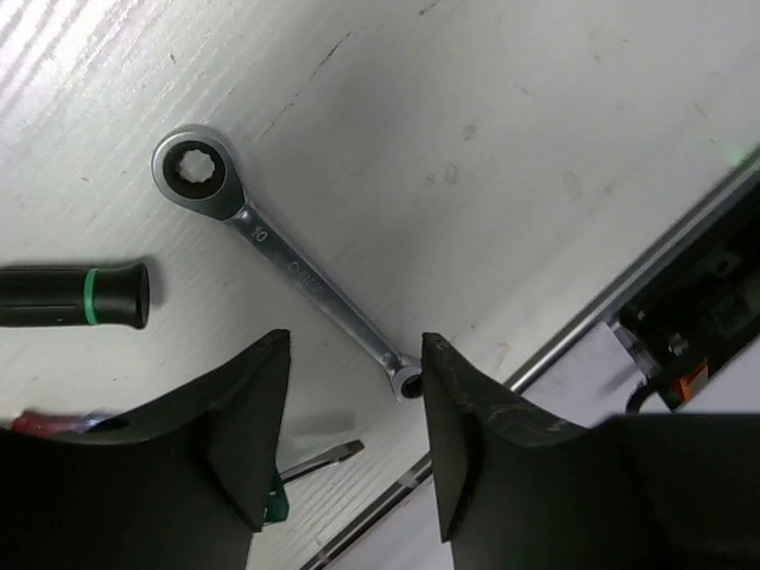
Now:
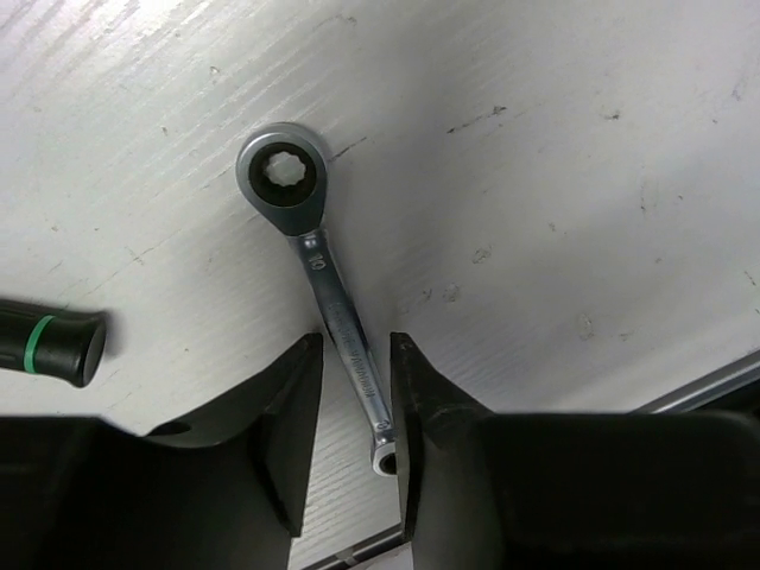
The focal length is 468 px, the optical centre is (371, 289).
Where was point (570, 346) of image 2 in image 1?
[564, 208]
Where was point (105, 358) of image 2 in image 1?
[151, 310]
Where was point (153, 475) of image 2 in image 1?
on the gripper
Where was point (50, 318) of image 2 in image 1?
[96, 271]
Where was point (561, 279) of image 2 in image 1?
[542, 142]
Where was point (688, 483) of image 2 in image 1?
on the gripper
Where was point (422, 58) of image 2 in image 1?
out of view
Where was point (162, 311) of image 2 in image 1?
[197, 248]
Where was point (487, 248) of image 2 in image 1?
[474, 123]
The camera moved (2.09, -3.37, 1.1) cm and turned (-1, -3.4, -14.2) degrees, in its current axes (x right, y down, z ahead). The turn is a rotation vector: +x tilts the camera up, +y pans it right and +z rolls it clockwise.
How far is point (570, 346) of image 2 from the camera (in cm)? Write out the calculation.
Match in image 1: (564, 208)
Lens distortion: small
With the camera's turn undone = (564, 208) rotated by (1, 3.4, 14.2) degrees = (613, 252)
Parallax in y = 252 - 346 = -94 px
Pixels from centre = 252 - 289 = -37 px
Depth = (focal length · move down - pixels from centre · move ahead) / parallax = (468 · (-3.37) - (-37) · 1.1) / (-94) = (-1577.16 - (-40.7)) / (-94) = -1536.46 / (-94) = 16.3 cm
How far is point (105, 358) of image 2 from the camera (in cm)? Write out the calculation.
Match in image 1: (151, 310)
Lens distortion: small
With the camera's turn undone = (151, 310) rotated by (1, 3.4, 14.2) degrees = (186, 252)
Parallax in y = 252 - 358 = -106 px
Pixels from centre = 252 - 289 = -37 px
Depth = (focal length · move down - pixels from centre · move ahead) / parallax = (468 · (-3.37) - (-37) · 1.1) / (-106) = (-1577.16 - (-40.7)) / (-106) = -1536.46 / (-106) = 14.5 cm
